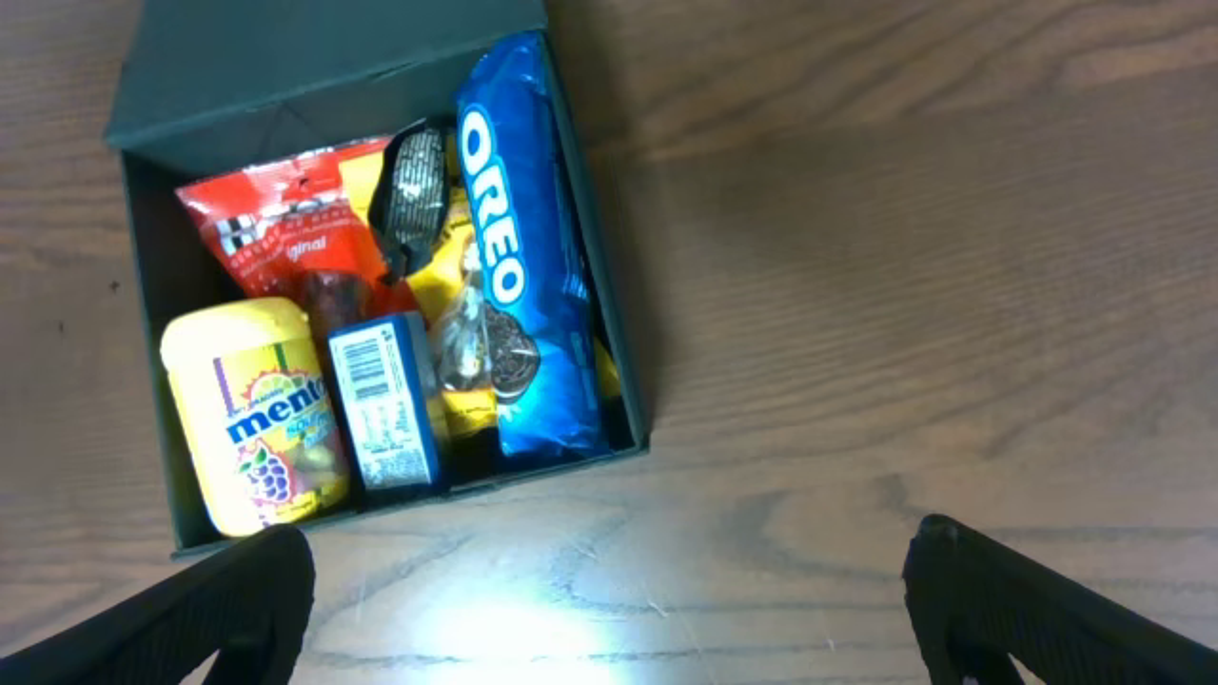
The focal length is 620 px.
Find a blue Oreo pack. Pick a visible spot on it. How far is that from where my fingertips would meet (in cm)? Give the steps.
Where the fingertips would meet: at (602, 566), depth: about 9.5 cm
Blue Oreo pack: at (539, 322), depth: about 23.7 cm
Ahead = object depth - fingertip depth = 23.7 - 9.5 = 14.2 cm
Right of the fingertips: about -2.4 cm
Down from the fingertips: about -4.1 cm
Straight-line distance = sqrt(ahead^2 + right^2 + down^2) = sqrt(14.2^2 + (-2.4)^2 + (-4.1)^2) = 15.0 cm
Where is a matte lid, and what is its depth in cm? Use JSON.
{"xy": [225, 56], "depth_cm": 27.1}
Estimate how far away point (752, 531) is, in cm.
30.5
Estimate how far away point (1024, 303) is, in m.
0.30
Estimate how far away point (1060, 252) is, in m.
0.30
